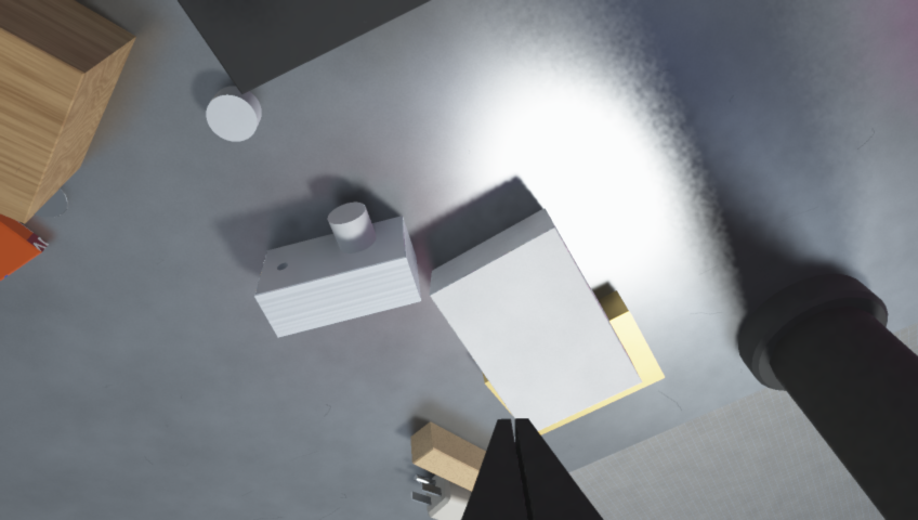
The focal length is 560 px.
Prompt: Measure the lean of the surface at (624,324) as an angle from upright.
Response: 90°

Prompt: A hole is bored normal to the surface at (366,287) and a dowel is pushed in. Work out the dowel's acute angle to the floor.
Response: 90°

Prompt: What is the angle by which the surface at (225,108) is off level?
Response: 0°

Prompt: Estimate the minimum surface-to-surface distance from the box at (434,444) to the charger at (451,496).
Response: 0.2 in

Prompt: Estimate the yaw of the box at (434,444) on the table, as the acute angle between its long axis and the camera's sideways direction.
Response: 45°

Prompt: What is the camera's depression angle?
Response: 54°

